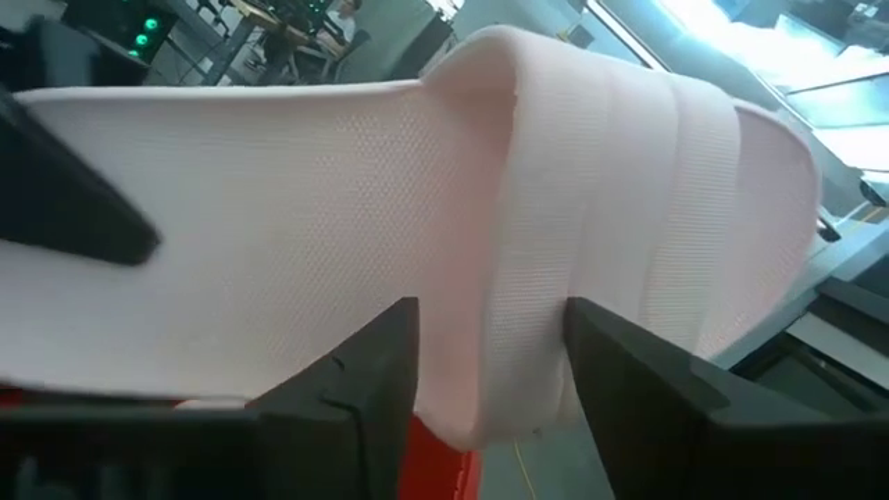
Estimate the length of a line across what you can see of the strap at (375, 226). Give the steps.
True span ≈ 20.0 cm
Opposite edges: (134, 204), (801, 267)
Span in pixels = sqrt((801 - 134)^2 + (267 - 204)^2) = 670 px
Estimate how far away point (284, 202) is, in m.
0.117
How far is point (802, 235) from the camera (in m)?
0.143
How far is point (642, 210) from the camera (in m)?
0.112
